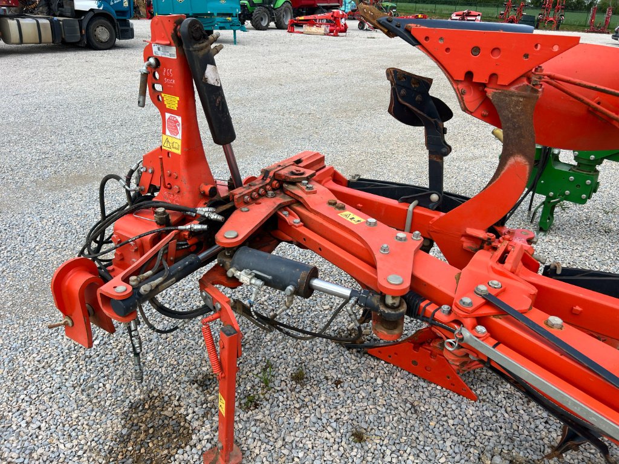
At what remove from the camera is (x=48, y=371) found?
8.60 feet

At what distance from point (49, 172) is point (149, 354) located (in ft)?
11.7

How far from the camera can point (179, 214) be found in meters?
2.33

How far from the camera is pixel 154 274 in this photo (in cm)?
202

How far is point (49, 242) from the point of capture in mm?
3879

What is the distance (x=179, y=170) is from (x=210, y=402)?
1287 mm

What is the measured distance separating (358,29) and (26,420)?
2153 centimetres

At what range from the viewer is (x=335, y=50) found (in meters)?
13.8

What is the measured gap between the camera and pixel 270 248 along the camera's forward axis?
2436 millimetres

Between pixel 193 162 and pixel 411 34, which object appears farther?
pixel 193 162

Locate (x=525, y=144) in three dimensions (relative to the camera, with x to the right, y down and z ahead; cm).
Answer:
(94, -39, 194)

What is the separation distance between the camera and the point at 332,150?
6199mm

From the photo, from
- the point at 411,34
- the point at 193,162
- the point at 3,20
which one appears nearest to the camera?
the point at 411,34

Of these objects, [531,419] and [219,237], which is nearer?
[219,237]

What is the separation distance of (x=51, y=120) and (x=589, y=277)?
738 centimetres

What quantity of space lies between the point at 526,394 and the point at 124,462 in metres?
1.88

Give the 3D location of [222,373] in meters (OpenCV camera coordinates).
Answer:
(-0.38, 0.62, 1.95)

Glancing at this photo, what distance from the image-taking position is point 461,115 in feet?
26.7

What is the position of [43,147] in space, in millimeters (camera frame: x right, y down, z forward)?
(-3558, -1135, 5930)

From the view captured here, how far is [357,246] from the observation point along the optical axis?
2.05 meters

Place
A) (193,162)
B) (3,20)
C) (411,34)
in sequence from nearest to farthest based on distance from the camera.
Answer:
(411,34) < (193,162) < (3,20)

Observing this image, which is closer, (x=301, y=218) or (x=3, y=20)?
(x=301, y=218)

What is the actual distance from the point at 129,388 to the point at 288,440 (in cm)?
97
